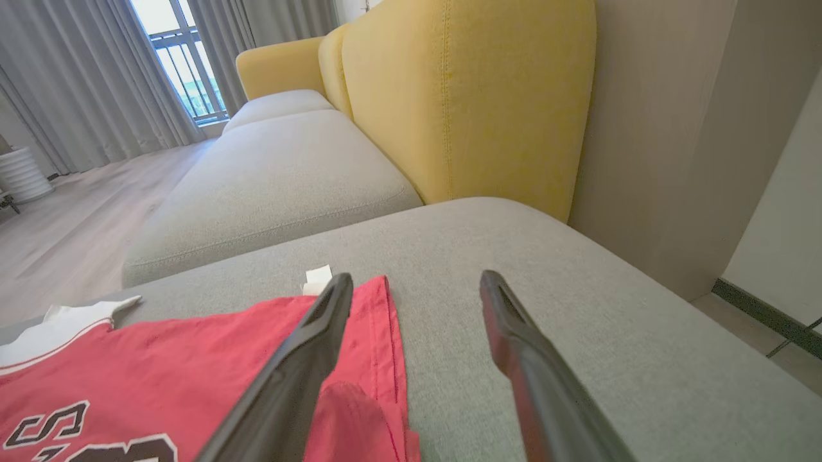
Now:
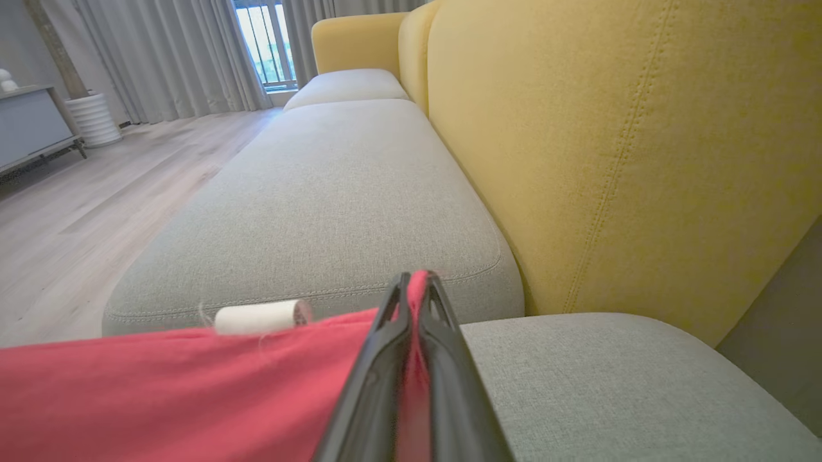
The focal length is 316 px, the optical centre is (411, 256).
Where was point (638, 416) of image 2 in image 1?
[457, 219]
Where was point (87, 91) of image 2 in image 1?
[10, 147]
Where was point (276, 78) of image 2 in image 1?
[206, 111]
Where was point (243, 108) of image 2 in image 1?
[176, 143]
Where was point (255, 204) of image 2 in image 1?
[223, 186]
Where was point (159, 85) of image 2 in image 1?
[85, 132]
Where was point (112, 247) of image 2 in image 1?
[76, 278]
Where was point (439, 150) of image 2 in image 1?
[360, 138]
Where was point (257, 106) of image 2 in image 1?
[190, 140]
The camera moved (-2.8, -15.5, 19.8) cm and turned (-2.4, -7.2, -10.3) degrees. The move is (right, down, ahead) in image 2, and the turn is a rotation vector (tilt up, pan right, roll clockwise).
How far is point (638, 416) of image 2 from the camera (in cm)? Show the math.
Same point in image 1: (457, 219)
Lens distortion: small
Without the rotation = (457, 219) rotated by (2.4, 7.2, 10.3) degrees = (506, 217)
Disparity in y = 217 - 416 = -199 px
Pixels from centre = 217 - 256 = -39 px
Depth = (focal length * move down - pixels from centre * move ahead) / disparity = (316 * (-15.5) - (-39) * 19.8) / (-199) = (-4898 - (-772.2)) / (-199) = -4125.8 / (-199) = 20.7 cm
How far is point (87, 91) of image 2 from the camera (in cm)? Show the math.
Same point in image 1: (10, 147)
Lens distortion: too large to triangulate
Estimated depth ~ 228.8 cm
